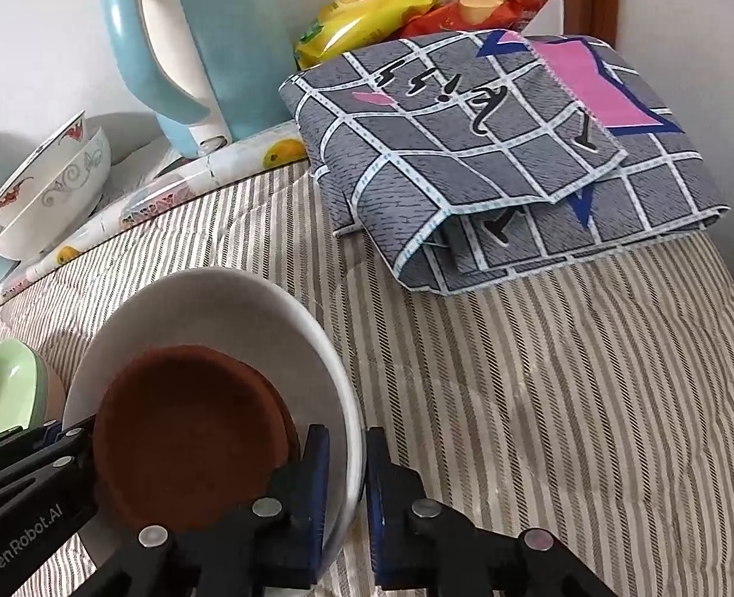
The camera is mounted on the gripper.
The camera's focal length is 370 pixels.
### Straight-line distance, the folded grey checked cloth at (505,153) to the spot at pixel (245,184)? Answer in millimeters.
193 mm

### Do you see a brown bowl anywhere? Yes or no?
yes

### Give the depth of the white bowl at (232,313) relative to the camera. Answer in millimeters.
129 mm

